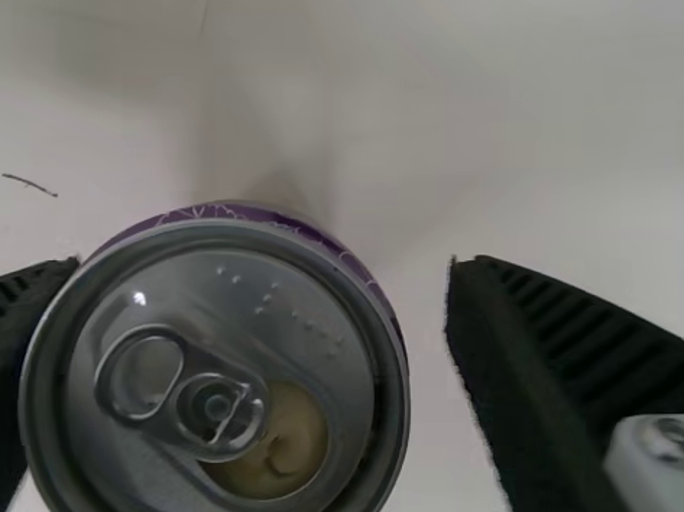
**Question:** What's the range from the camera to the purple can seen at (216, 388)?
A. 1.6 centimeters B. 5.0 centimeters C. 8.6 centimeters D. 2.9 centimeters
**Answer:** C. 8.6 centimeters

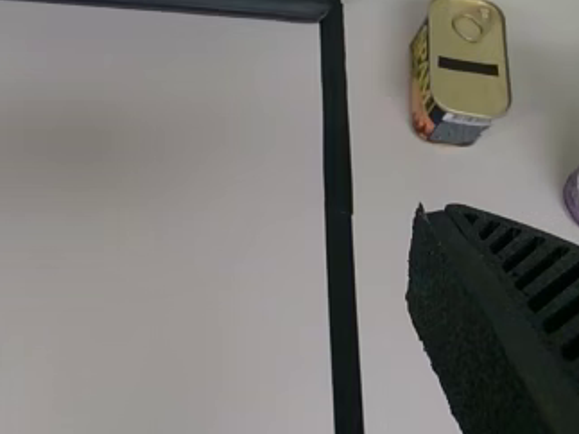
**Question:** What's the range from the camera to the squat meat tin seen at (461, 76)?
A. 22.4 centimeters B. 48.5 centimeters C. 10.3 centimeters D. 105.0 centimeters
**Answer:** B. 48.5 centimeters

